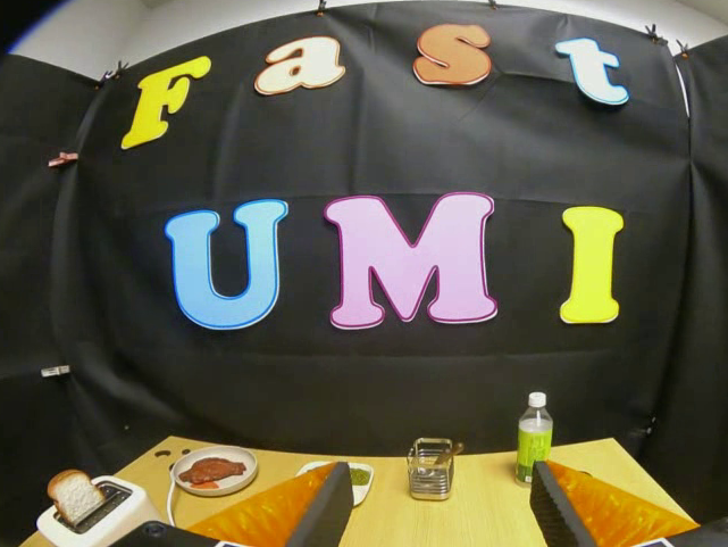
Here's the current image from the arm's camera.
I'm trying to tell which is farther from the camera, the green bottle near (534, 439) or the spot at pixel (431, 131). Use a full sentence.
Between the spot at pixel (431, 131) and the green bottle near (534, 439), the one that lies farther from the camera is the spot at pixel (431, 131).

I'm trying to tell which is farther from the camera, the spot at pixel (507, 297) or the spot at pixel (685, 537). Use a full sentence.
Between the spot at pixel (685, 537) and the spot at pixel (507, 297), the one that lies farther from the camera is the spot at pixel (507, 297).

I'm trying to tell which is farther from the camera, the spot at pixel (547, 331) or the spot at pixel (460, 512). Use a full sentence.
Between the spot at pixel (460, 512) and the spot at pixel (547, 331), the one that lies farther from the camera is the spot at pixel (547, 331).

What's the depth to the spot at pixel (384, 127)? Use a full sentence.
From the viewpoint of this photo, the spot at pixel (384, 127) is 78.8 centimeters away.

the camera and the spot at pixel (142, 221) more than 200 centimeters apart? Return a boolean.
False

Now find how far the spot at pixel (384, 127) is from the green bottle near (534, 439). Use a full sentence.
The distance of the green bottle near (534, 439) from the spot at pixel (384, 127) is about 78.0 centimeters.

Please determine how far apart the spot at pixel (460, 512) and the spot at pixel (507, 297) are. Use a full sentence.
The real-world distance between the spot at pixel (460, 512) and the spot at pixel (507, 297) is approximately 50.5 centimeters.

Can you measure the spot at pixel (431, 131) to the spot at pixel (685, 537)? Use a full sentence.
The distance of the spot at pixel (431, 131) from the spot at pixel (685, 537) is about 86.0 centimeters.

